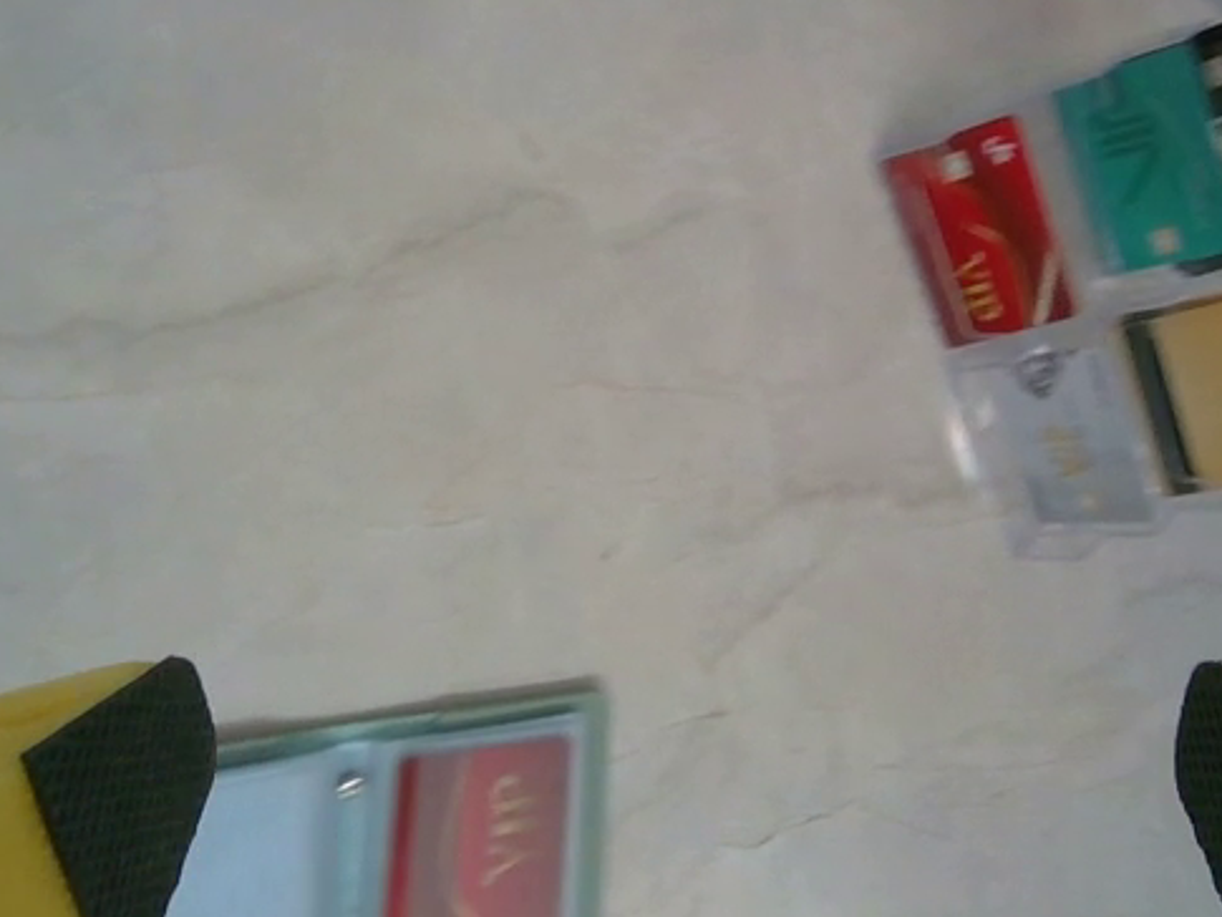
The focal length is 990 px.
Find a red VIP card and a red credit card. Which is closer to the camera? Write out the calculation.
Red VIP card: at (966, 195), depth ≈ 39.8 cm
Red credit card: at (479, 832), depth ≈ 27.5 cm
Comparison: 27.5 < 39.8
Closer to the camera: red credit card
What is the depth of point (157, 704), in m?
0.085
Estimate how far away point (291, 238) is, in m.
0.261
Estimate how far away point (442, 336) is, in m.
0.286
